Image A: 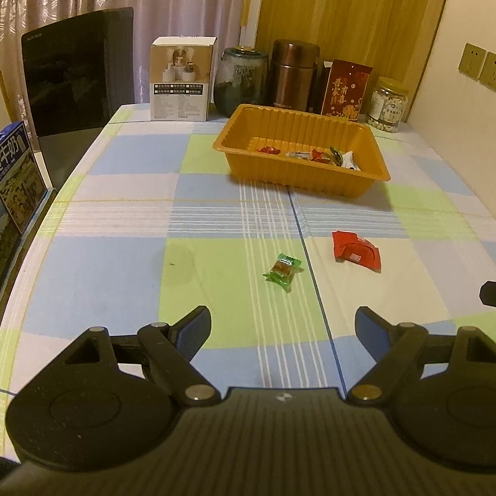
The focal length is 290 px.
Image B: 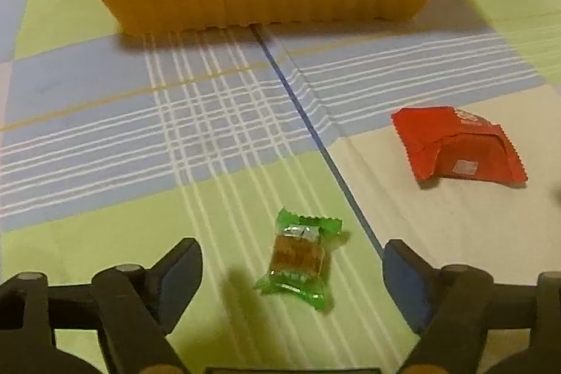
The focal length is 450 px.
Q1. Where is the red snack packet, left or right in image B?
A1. right

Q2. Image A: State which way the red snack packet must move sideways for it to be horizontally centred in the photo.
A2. left

